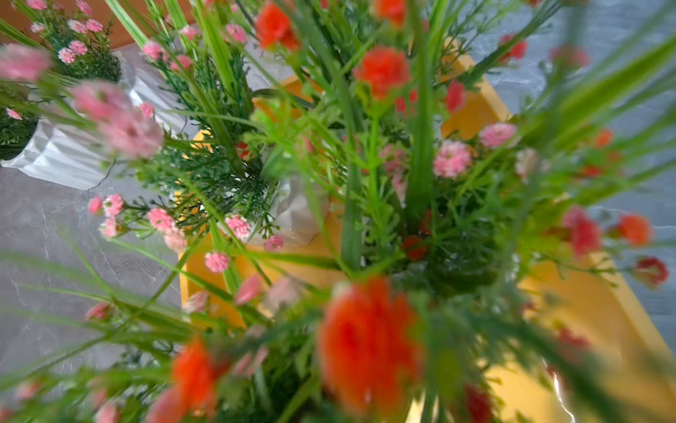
The distance from the camera to the spot at pixel x=67, y=340 is 29.7 centimetres.
A straight line from the spot at pixel x=182, y=60 to the spot at pixel x=72, y=378 would be 12.3 centimetres long.
The distance between the lens and the spot at pixel x=99, y=56 is 23.0 centimetres.
Measured from the camera, the spot at pixel x=49, y=263 sits behind the spot at pixel x=72, y=378 by 25.8 centimetres.
In camera coordinates, the spot at pixel x=182, y=60 has a depth of 11.1 centimetres.
